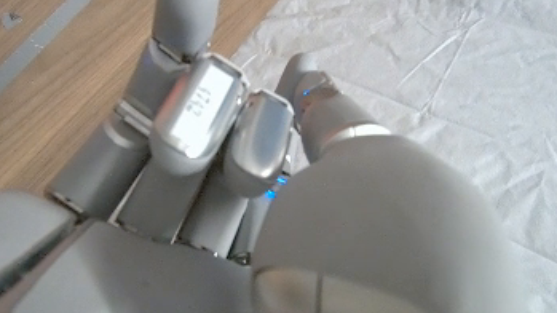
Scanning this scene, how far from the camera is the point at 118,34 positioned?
41.8 centimetres

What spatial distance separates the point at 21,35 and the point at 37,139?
0.114 m

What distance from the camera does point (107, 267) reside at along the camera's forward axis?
0.065 meters

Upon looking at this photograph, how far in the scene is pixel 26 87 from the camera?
0.350 metres

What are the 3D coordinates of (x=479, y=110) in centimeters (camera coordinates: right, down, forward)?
(29.4, -6.2, 55.7)

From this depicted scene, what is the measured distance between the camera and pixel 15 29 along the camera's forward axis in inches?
12.48

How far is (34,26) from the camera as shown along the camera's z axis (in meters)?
0.330

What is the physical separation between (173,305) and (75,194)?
42mm

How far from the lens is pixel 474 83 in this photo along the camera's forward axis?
22.67 inches

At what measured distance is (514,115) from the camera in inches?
21.57

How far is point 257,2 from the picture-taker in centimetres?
64.6

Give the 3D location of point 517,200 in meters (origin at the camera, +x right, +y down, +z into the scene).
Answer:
(0.312, 0.054, 0.499)

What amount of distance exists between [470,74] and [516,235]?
0.235 metres

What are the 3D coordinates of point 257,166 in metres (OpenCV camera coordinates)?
(-0.006, 0.002, 0.087)

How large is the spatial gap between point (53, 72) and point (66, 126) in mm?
70

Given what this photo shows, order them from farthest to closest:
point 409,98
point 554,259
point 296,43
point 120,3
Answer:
point 296,43 > point 409,98 > point 554,259 > point 120,3

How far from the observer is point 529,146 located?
527 mm

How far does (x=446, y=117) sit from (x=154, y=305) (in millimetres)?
571

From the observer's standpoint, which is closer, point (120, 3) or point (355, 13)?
point (120, 3)

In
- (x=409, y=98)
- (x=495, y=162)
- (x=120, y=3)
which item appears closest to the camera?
(x=120, y=3)

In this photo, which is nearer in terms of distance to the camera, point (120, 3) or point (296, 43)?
point (120, 3)

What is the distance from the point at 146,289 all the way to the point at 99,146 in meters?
0.044

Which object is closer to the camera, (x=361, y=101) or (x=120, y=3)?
(x=120, y=3)
